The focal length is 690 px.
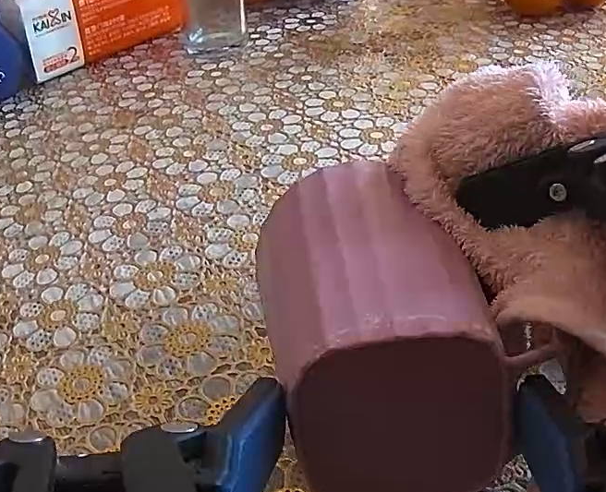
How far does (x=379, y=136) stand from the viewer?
1.278 feet

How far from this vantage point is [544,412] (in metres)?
0.12

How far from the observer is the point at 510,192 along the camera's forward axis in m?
0.17

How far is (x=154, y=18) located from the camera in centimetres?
52.0

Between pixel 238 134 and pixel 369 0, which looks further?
pixel 369 0

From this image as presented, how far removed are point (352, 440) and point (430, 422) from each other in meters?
0.02

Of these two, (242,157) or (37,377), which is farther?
(242,157)

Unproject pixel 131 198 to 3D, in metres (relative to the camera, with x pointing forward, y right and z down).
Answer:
(0.365, -0.093, -0.025)

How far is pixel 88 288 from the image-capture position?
0.31 m

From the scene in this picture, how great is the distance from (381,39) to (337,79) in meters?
0.07

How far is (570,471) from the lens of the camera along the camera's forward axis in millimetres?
95

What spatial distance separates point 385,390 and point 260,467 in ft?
0.11

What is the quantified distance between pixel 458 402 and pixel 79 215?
27.1 cm

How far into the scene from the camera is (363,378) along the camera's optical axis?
138mm

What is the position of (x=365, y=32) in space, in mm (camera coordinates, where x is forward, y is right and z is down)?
(506, 45, -162)

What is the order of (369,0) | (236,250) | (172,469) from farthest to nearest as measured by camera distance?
(369,0) > (236,250) > (172,469)

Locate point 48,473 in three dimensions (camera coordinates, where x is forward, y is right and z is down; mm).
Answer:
(87, -35, 31)

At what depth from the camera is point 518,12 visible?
1.690ft

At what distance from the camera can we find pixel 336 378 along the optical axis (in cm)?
13.8

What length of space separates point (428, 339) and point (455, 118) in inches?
2.74

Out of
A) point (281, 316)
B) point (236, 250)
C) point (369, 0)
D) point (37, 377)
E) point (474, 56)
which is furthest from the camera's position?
point (369, 0)

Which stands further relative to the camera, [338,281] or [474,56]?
[474,56]

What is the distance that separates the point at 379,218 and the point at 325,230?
14mm
